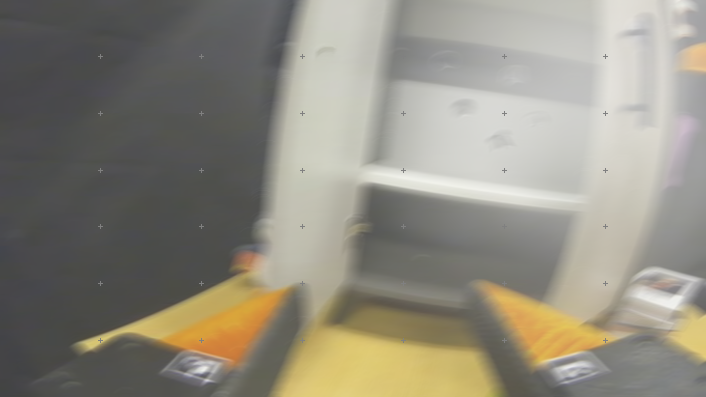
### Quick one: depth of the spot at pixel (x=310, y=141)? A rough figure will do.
About 26 centimetres

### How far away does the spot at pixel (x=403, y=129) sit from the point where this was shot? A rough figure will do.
About 71 centimetres

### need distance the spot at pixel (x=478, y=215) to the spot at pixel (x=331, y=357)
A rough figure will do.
About 45 centimetres

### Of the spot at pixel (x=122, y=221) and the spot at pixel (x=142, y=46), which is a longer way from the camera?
The spot at pixel (x=122, y=221)

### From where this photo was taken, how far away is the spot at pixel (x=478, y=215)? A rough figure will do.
About 70 centimetres

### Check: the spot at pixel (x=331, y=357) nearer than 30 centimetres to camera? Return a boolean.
False

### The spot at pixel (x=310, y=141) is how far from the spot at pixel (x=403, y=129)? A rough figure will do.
About 49 centimetres

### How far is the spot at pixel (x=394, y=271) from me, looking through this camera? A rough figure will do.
About 58 centimetres

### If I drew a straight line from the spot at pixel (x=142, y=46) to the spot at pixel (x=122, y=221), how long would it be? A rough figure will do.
About 49 centimetres

